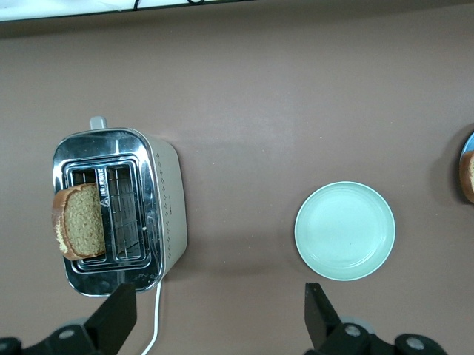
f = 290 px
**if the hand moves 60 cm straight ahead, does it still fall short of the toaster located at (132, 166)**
no

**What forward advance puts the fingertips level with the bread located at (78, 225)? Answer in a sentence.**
In the pointing direction, the distance still to close between the jaws and the bread located at (78, 225) is 9.0 in.

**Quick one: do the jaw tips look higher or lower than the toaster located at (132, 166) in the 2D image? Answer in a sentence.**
The jaw tips are lower in the 2D image.

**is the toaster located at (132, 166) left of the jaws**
yes

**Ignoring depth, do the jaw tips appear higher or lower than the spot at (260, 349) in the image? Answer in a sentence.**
In the image, the jaw tips appear higher than the spot at (260, 349).

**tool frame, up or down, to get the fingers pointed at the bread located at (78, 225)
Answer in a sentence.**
To aim directly at the bread located at (78, 225), the end effector must shift, in its own frame, down.

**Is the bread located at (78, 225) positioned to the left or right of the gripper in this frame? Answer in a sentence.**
For alignment with the bread located at (78, 225), the direction of travel is left.

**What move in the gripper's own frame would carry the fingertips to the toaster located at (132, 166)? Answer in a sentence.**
In the end effector's own frame, reaching the toaster located at (132, 166) takes a move of 5.7 in left, 2.4 in up and 10.1 in forward.

